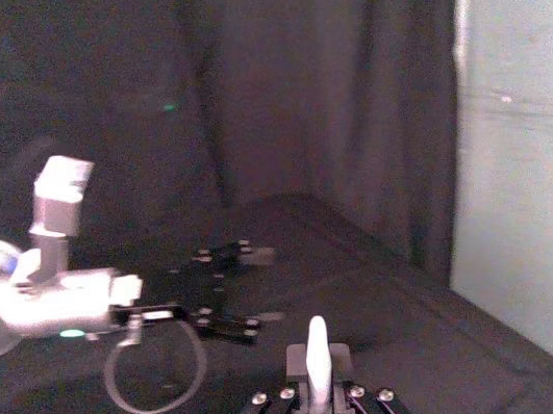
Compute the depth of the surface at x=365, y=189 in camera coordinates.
89 centimetres

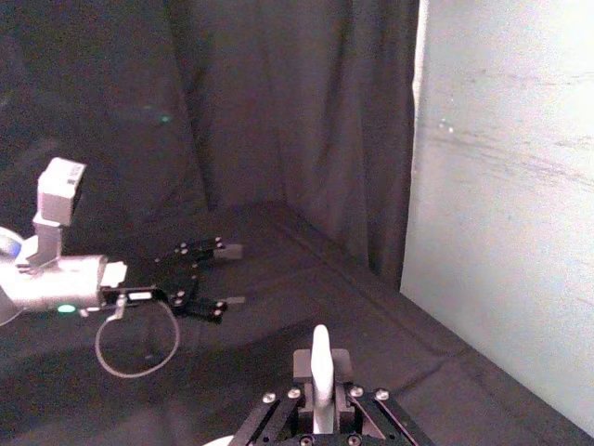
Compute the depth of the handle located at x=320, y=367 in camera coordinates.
14 centimetres

